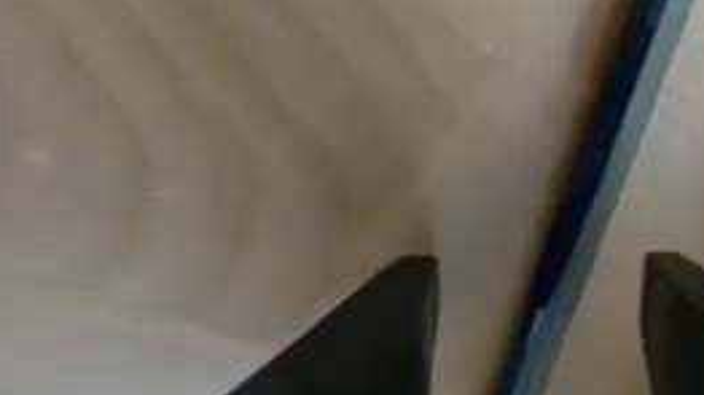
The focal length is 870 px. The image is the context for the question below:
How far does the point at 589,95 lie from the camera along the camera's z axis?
0.288 feet

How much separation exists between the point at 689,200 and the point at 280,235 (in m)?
0.049

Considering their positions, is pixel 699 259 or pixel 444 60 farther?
pixel 699 259

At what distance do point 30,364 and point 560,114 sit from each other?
0.186 feet

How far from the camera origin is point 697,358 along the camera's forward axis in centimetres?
8.4

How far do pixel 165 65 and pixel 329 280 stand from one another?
2.9cm

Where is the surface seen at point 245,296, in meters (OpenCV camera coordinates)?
(-0.010, 0.010, 0.089)

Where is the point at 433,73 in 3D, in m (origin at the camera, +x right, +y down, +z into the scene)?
(0.008, -0.012, 0.081)

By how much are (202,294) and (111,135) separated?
0.77 inches

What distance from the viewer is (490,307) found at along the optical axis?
0.101m

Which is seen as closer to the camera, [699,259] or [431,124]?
[431,124]

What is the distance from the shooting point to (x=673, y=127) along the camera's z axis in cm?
9.3

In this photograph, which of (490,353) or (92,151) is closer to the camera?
(92,151)

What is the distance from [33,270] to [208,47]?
1.00 inches

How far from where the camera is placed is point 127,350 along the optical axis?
0.088m

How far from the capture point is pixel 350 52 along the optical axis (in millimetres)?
78

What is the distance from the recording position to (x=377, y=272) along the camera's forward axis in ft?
0.308

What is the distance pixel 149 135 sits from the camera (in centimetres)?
7.6

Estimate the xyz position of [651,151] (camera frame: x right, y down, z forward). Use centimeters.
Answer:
(3.4, -0.5, 9.4)

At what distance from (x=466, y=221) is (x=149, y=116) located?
0.035 m

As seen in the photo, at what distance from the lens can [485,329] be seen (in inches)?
4.02
